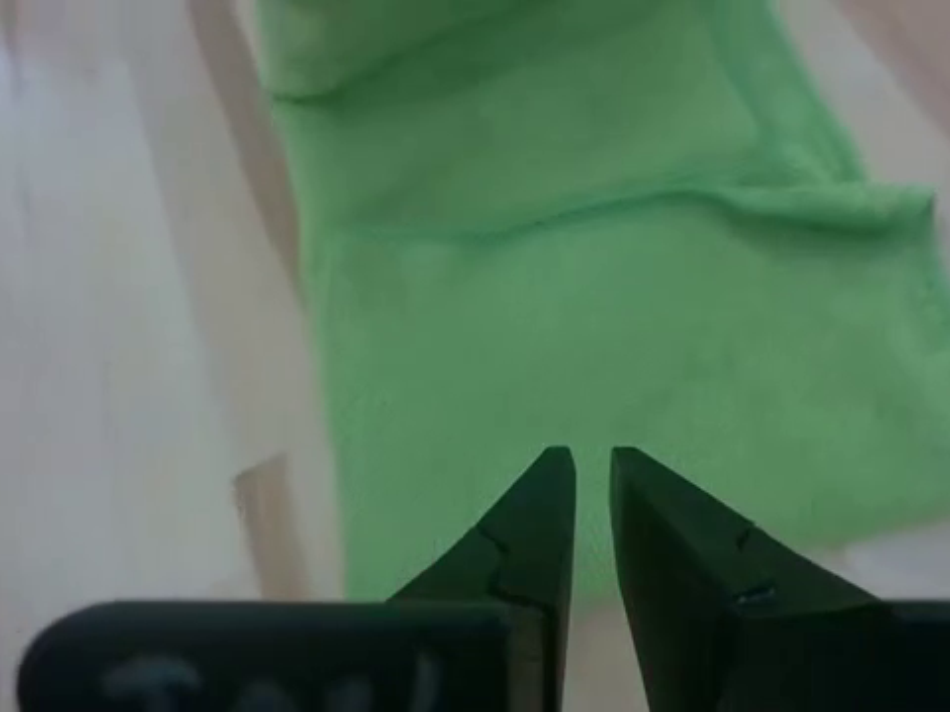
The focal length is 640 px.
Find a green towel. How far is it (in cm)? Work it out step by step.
Pixel: (626, 337)
Endpoints: (315, 323), (932, 220)
Apparent size = √((932 − 315)² + (323 − 220)²) = 626 px
Actual size ≈ 17.1 cm
Distance = focal length × actual size ÷ apparent size = 640 × 17.1 ÷ 626 = 17.5 cm
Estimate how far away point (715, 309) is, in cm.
16.7
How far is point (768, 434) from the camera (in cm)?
15.6
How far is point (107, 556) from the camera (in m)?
0.168
